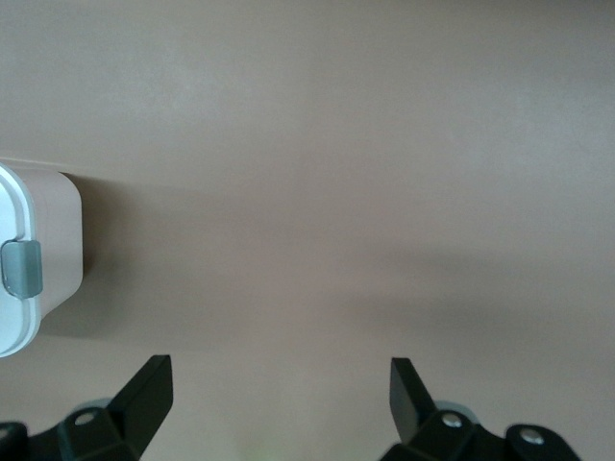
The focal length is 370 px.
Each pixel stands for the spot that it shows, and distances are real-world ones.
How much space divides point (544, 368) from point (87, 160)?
0.773 meters

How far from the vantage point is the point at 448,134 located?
0.521 meters

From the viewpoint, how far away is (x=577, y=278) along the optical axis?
1.844 ft

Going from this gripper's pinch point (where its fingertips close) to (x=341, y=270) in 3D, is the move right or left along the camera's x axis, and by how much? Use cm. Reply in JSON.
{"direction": "right", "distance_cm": 5.9}

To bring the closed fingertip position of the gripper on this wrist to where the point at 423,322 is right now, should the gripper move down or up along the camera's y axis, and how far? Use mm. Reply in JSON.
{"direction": "down", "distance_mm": 81}

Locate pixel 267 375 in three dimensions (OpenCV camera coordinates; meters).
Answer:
(-0.069, 0.233, 0.603)

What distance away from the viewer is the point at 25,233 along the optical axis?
41.4cm

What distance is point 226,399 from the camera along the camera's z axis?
61.3 cm

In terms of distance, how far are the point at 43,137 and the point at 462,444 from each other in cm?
63.4

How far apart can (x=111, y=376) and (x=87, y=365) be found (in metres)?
0.043

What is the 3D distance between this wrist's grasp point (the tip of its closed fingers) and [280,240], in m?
0.396

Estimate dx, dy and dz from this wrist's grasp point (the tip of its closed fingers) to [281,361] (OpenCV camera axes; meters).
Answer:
(-0.036, 0.149, 0.434)

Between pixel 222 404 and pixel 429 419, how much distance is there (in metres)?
0.585

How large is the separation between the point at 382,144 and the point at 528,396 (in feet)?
1.561

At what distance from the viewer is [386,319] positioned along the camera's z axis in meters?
0.580

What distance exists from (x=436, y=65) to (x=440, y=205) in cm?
19.2

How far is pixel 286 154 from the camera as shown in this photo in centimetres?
53.0

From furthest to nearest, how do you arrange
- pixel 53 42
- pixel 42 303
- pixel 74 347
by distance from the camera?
pixel 74 347 → pixel 53 42 → pixel 42 303

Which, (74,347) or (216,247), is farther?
(74,347)

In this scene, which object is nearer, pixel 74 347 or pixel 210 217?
pixel 210 217

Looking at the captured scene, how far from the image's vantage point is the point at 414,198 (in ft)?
1.773

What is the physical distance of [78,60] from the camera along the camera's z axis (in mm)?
507

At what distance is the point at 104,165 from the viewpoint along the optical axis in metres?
0.536

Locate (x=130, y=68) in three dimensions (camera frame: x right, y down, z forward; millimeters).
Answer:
(-248, -226, 508)

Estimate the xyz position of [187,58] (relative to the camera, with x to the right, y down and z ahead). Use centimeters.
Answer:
(-16.7, -23.8, 50.5)

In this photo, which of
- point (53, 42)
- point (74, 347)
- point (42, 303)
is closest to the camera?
point (42, 303)

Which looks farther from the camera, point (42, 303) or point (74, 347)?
point (74, 347)
